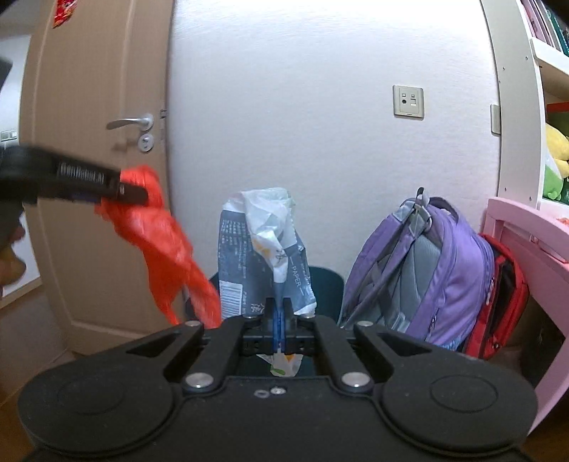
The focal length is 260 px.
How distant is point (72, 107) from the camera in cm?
62.2

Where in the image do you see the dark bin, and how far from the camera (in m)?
(323, 280), 0.472 m

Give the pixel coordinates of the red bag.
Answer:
(160, 234)

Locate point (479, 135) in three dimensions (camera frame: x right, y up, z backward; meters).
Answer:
(0.540, 0.279, -0.516)

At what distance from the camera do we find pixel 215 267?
860 mm

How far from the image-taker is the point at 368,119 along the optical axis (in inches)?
23.61

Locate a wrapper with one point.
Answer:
(263,241)

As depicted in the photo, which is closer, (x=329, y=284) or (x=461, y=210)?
(x=329, y=284)

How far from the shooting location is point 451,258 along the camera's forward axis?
358mm

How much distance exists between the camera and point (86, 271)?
0.82 meters

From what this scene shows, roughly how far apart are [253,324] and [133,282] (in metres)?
0.89

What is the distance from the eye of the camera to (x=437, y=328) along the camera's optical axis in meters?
0.39

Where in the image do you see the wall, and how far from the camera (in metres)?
(320,142), 0.654 metres

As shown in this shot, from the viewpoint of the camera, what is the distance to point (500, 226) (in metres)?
0.50

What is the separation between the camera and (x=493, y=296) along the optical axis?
40.7 cm

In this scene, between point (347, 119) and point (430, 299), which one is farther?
point (347, 119)

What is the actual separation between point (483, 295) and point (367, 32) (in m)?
0.69

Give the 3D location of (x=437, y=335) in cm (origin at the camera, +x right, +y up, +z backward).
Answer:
(29.3, -17.2, -39.9)

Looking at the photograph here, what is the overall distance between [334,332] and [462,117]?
72.8 centimetres

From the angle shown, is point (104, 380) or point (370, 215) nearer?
point (104, 380)

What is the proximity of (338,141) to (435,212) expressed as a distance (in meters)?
0.33
